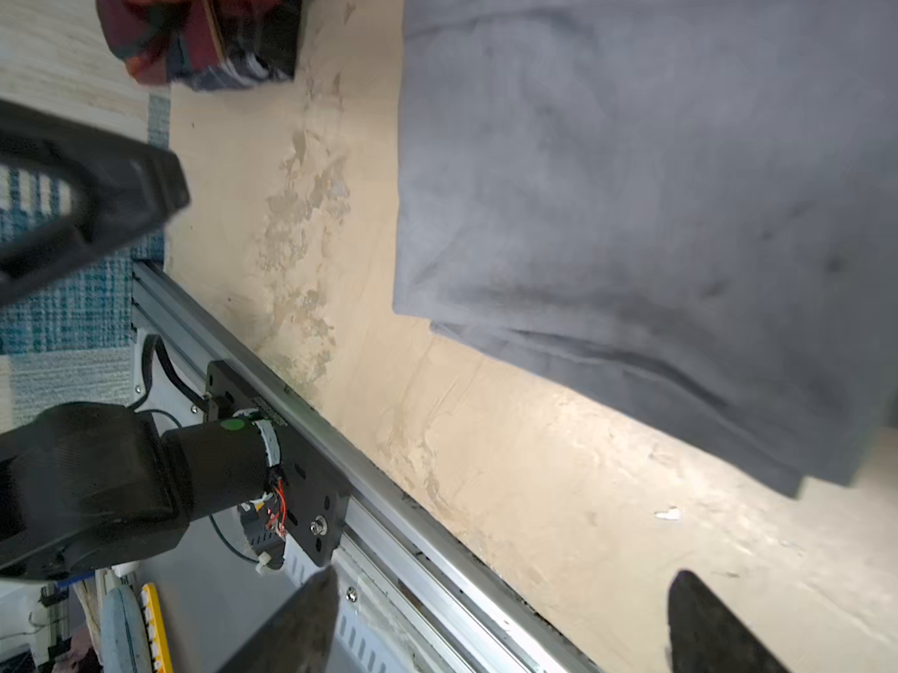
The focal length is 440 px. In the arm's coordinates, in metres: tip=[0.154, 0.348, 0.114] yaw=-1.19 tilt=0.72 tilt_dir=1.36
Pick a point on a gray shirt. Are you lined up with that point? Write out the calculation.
Gray shirt: pixel (694, 207)
Spot straight below the gripper: (646, 465)
Offset right in the image ≈ 0.022 m
Offset up in the image ≈ 0.088 m
Image right, in the arm's axes = (cos(yaw), sin(yaw)) = (cos(-1.19), sin(-1.19)) = (0.372, -0.928)
Image up, in the arm's axes = (-sin(yaw), cos(yaw)) = (0.928, 0.372)
Move = offset right * image right + offset up * image up = 0.022 * (0.372, -0.928) + 0.088 * (0.928, 0.372) = (0.090, 0.012) m
Goal = tip + move = (0.154, 0.348) + (0.090, 0.012) = (0.244, 0.360) m
Length of the move = sqrt(0.090^2 + 0.012^2) = 0.091 m
Lined up (within 0.02 m)? 0.091 >= 0.02, so no
